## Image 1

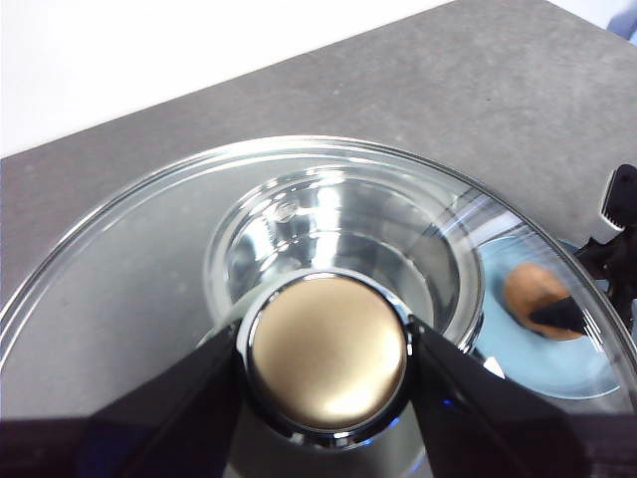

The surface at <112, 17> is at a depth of 24.2 in.
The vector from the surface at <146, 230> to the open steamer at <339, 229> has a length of 3.0 in.
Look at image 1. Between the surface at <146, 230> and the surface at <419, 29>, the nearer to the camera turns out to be the surface at <146, 230>.
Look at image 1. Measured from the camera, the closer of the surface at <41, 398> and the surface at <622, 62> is the surface at <41, 398>.
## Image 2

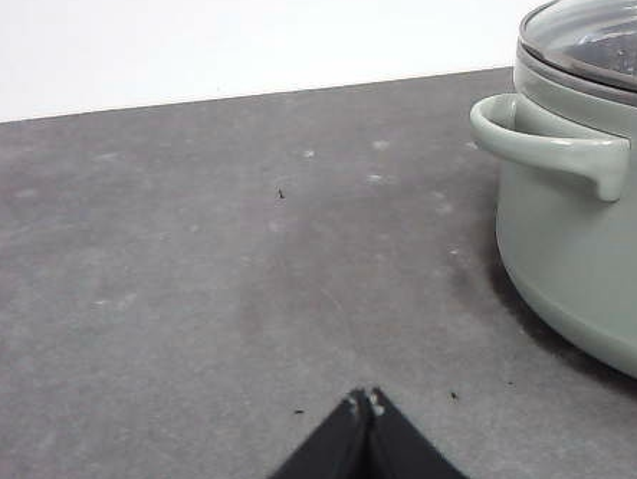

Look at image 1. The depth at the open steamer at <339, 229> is 7.5 in.
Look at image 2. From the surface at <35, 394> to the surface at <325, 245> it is 7.6 in.
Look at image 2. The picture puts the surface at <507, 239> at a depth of 12.9 in.
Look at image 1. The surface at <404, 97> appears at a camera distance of 29.5 in.
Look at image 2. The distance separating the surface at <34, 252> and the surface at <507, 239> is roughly 12.7 in.
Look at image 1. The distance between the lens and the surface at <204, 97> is 29.2 in.
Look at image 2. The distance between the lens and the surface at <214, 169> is 22.6 in.
